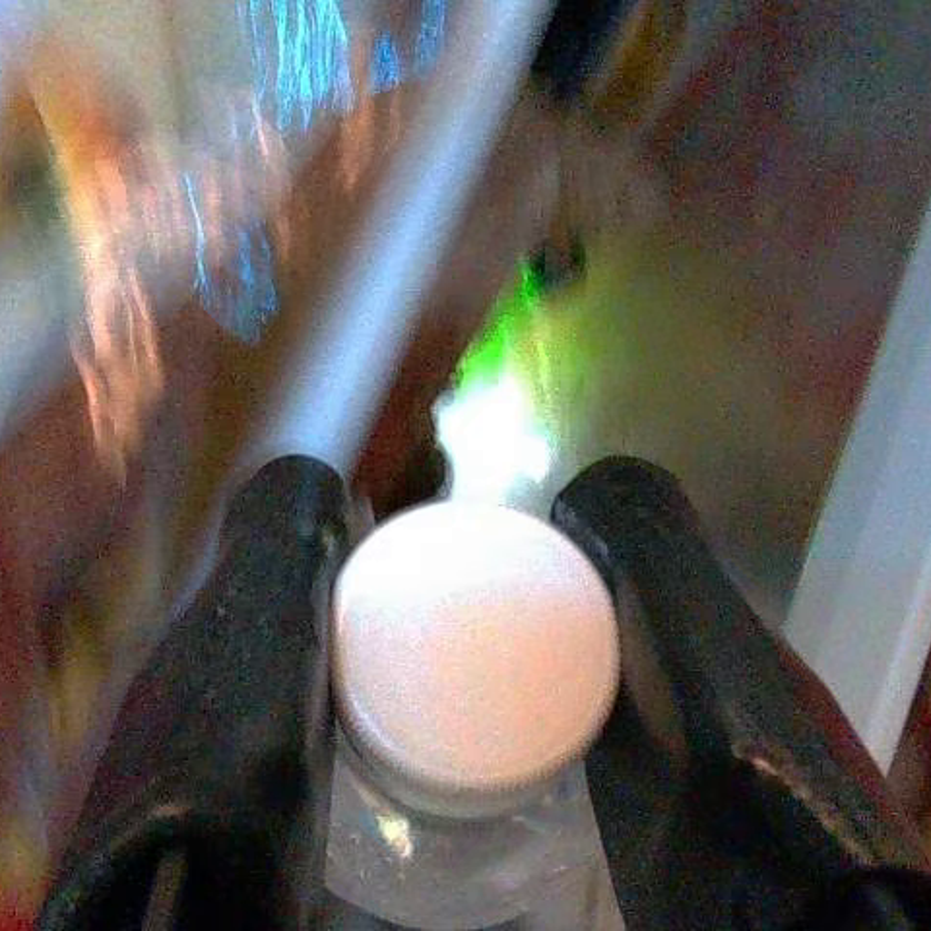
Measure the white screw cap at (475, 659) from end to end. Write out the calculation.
Physical size ≈ 3.0 cm
Opposite edges: (475, 505), (475, 815)
Size in pixels = 815 - 505 = 310 px
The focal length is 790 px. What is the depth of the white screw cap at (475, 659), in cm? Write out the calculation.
Depth = focal length × physical size / size in pixels = 790 × 3.0 / 310 = 7.6 cm
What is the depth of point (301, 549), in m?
0.078
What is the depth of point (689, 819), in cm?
6.3
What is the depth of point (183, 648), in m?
0.066
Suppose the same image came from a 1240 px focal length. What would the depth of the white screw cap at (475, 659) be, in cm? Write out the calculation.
Depth = focal length × physical size / size in pixels = 1240 × 3.0 / 310 = 12.0 cm
